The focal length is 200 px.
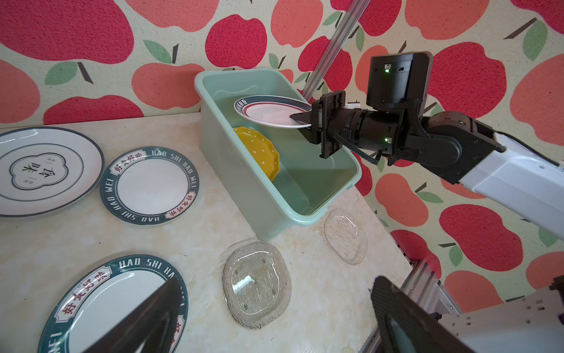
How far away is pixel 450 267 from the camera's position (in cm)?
62.1

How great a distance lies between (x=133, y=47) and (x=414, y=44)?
713 millimetres

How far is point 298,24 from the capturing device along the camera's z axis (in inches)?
23.48

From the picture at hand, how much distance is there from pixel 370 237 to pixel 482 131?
1.553 ft

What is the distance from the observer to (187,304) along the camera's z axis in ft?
1.14

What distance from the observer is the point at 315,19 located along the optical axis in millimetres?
614

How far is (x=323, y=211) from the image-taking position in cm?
34.7

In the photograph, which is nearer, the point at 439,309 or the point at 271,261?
the point at 271,261

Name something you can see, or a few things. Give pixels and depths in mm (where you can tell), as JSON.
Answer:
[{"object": "dark-rimmed plate", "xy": [268, 114]}, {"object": "plastic bin", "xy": [232, 171], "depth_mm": 443}]

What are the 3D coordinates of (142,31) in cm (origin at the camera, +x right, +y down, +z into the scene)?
(-27.8, -27.2, 40.5)

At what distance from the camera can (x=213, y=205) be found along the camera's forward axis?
475 millimetres

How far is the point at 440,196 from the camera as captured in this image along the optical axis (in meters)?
0.59

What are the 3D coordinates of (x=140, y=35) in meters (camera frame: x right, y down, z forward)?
(-0.284, -0.266, 0.409)

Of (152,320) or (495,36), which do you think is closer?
(152,320)

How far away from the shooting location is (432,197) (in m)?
0.61

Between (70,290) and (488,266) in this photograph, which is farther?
(488,266)

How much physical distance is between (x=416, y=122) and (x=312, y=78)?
2.148 ft

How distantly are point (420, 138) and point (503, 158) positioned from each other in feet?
0.25
